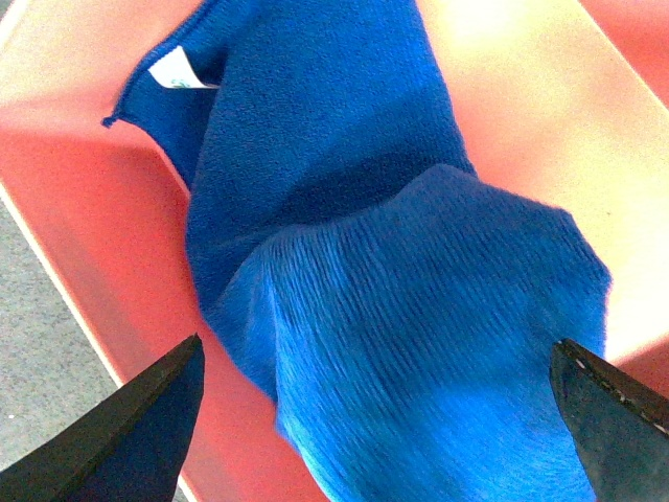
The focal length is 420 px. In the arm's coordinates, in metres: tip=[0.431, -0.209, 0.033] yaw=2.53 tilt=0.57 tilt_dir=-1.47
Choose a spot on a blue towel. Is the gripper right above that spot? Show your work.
Blue towel: pixel (397, 314)
Spot straight below the gripper: (383, 334)
Error right in the picture ≈ 0.004 m
Error up in the picture ≈ 0.005 m
Picture right, in the arm's axes = (cos(yaw), sin(yaw)) = (cos(2.53), sin(2.53)) = (-0.819, 0.574)
Picture up, in the arm's axes = (-sin(yaw), cos(yaw)) = (-0.574, -0.819)
Move = error right * picture right + error up * picture up = 0.004 * (-0.819, 0.574) + 0.005 * (-0.574, -0.819) = (-0.006, -0.002) m
New position = tip + move = (0.431, -0.209) + (-0.006, -0.002) = (0.425, -0.211) m
Distance to move = sqrt((-0.006)^2 + (-0.002)^2) = 0.006 m
Lined up (within 0.02 m)? 0.006 < 0.02, so yes
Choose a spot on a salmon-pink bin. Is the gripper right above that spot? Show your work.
Salmon-pink bin: pixel (94, 252)
Spot straight below the gripper: (383, 334)
Error right in the picture ≈ -0.119 m
Error up in the picture ≈ 0.015 m
Picture right, in the arm's axes = (cos(yaw), sin(yaw)) = (cos(2.53), sin(2.53)) = (-0.819, 0.574)
Picture up, in the arm's axes = (-sin(yaw), cos(yaw)) = (-0.574, -0.819)
Move = error right * picture right + error up * picture up = -0.119 * (-0.819, 0.574) + 0.015 * (-0.574, -0.819) = (0.089, -0.081) m
New position = tip + move = (0.431, -0.209) + (0.089, -0.081) = (0.520, -0.290) m
Distance to move = sqrt(0.089^2 + (-0.081)^2) = 0.120 m
Lined up (within 0.02 m)? 0.120 >= 0.02, so no
